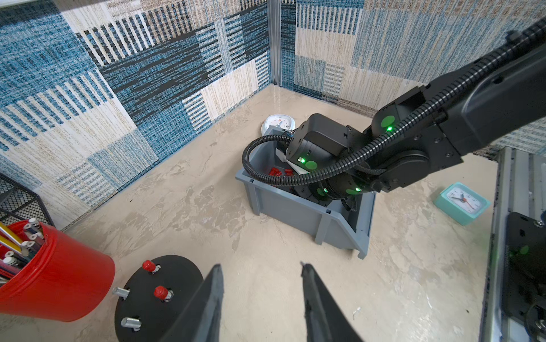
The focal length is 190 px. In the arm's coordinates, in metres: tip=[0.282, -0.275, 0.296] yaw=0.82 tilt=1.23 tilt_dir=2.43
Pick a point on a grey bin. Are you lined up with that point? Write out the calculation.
Grey bin: at (340, 227)
Spot straight below the gripper: (283, 333)
Offset right in the picture ≈ 0.098 m
Offset up in the picture ≈ 0.109 m
Picture right, in the arm's axes = (cos(yaw), sin(yaw)) = (cos(0.82), sin(0.82)) = (0.682, 0.731)
Picture up, in the arm's axes = (-sin(yaw), cos(yaw)) = (-0.731, 0.682)
Move = offset right × picture right + offset up × picture up = 0.098 × (0.682, 0.731) + 0.109 × (-0.731, 0.682) = (-0.013, 0.146) m
Goal = tip + move = (0.282, -0.275) + (-0.013, 0.146) = (0.269, -0.129) m
Distance to move = √((-0.013)² + 0.146²) = 0.147 m
Lined up (within 0.02 m)? 0.147 ≥ 0.02, so no
